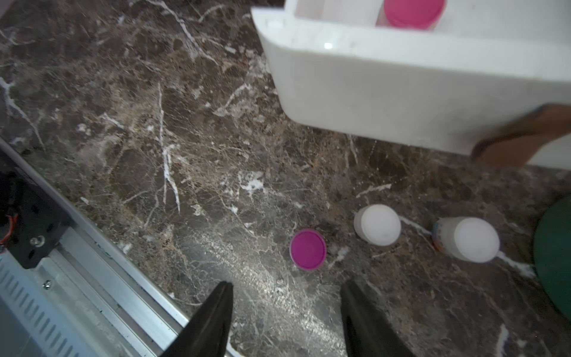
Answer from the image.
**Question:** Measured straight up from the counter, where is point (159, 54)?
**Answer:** 0 centimetres.

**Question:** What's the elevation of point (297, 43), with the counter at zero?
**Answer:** 15 centimetres.

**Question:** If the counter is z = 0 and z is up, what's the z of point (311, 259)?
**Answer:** 3 centimetres.

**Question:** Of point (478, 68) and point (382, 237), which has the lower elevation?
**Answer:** Point (382, 237).

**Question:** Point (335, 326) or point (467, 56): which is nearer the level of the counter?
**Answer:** Point (335, 326).

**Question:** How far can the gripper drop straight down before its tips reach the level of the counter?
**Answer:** 12 centimetres.

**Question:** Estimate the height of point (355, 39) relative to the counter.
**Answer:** 15 centimetres.

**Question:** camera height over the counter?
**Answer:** 22 centimetres.

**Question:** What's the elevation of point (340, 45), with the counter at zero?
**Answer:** 15 centimetres.

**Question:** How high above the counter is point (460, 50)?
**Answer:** 15 centimetres.

